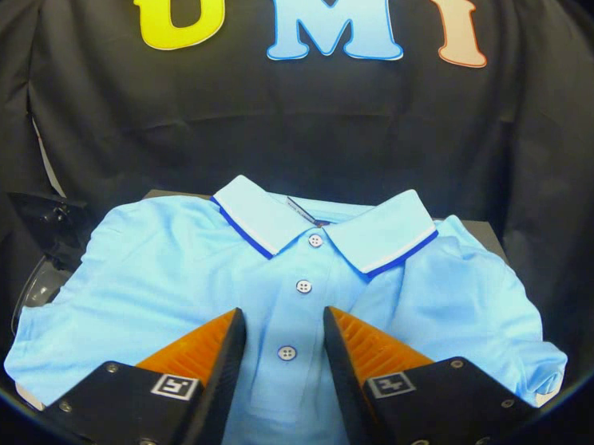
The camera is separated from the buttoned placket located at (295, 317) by 0.14 metres.
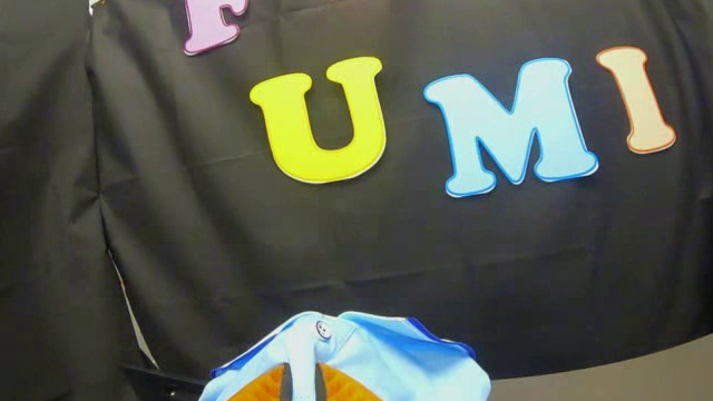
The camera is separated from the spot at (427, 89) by 0.78 metres.
